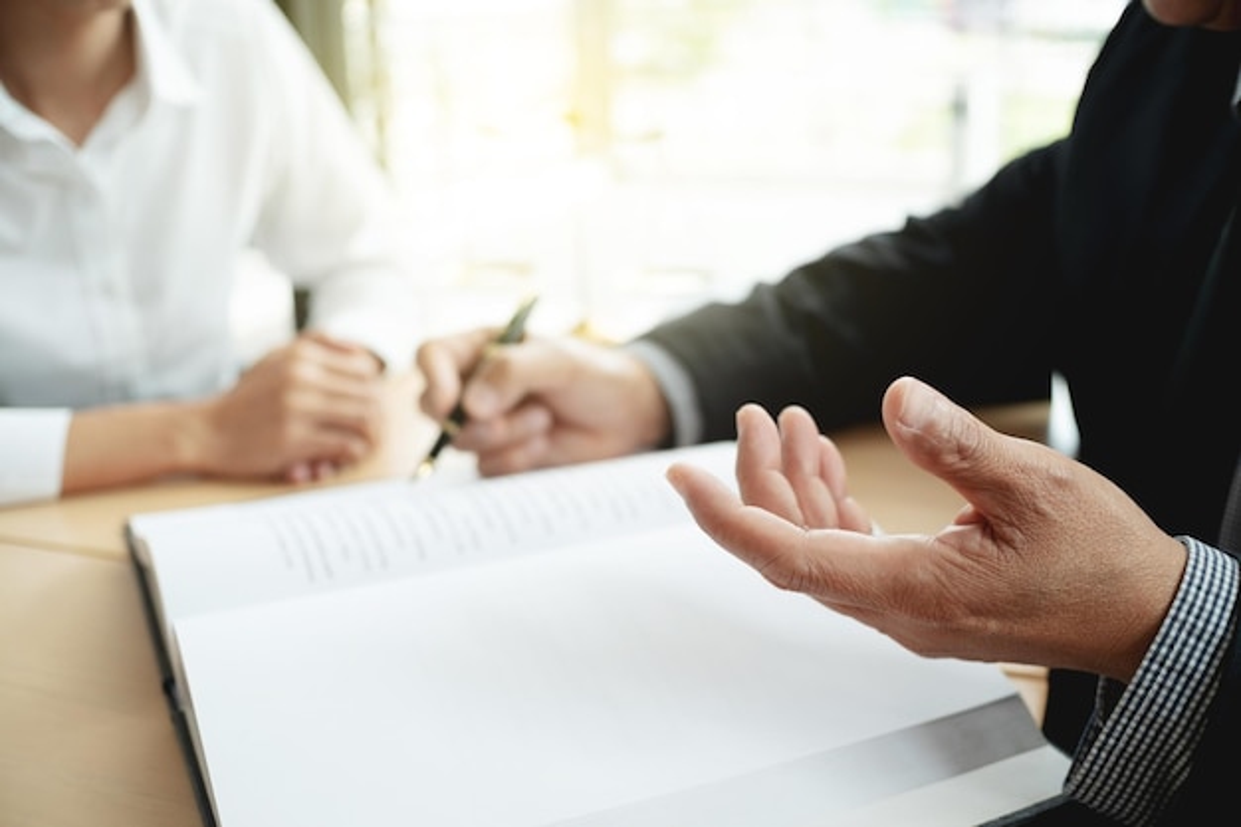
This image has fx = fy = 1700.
Query: What distance separates the pen at (458, 409) from the camera? I need it in mm.
Result: around 795 millimeters
